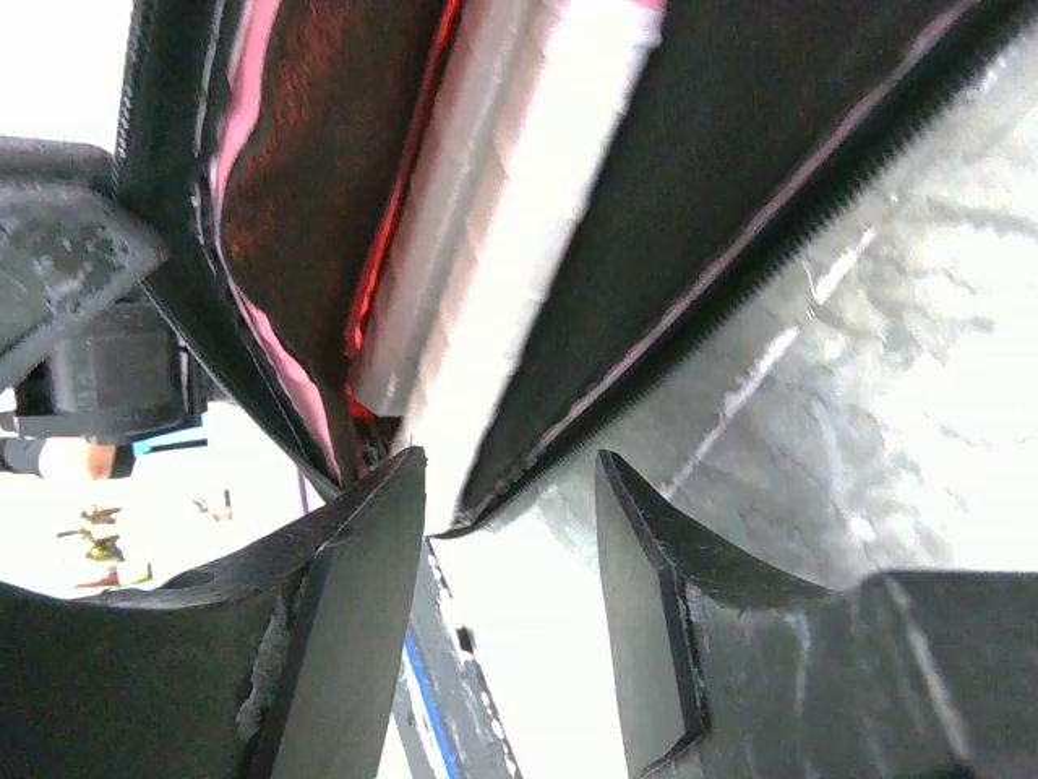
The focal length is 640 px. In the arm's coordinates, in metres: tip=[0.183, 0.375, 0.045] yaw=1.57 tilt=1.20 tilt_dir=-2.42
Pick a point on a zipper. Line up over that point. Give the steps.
Zipper: at (935, 90)
Where the gripper would land: (614, 451)
Offset right in the picture ~ 0.076 m
Offset up in the picture ~ 0.068 m
Picture right, in the arm's axes = (cos(yaw), sin(yaw)) = (cos(1.57), sin(1.57)) = (0.001, 1.000)
Picture up, in the arm's axes = (-sin(yaw), cos(yaw)) = (-1.000, 0.001)
Move = offset right * picture right + offset up * picture up = 0.076 * (0.001, 1.000) + 0.068 * (-1.000, 0.001) = (-0.068, 0.076) m
Goal = tip + move = (0.183, 0.375) + (-0.068, 0.076) = (0.115, 0.451) m
Length of the move = sqrt((-0.068)**2 + 0.076**2) = 0.102 m
Lined up before the move (within 0.02 m)? 0.102 >= 0.02, so no
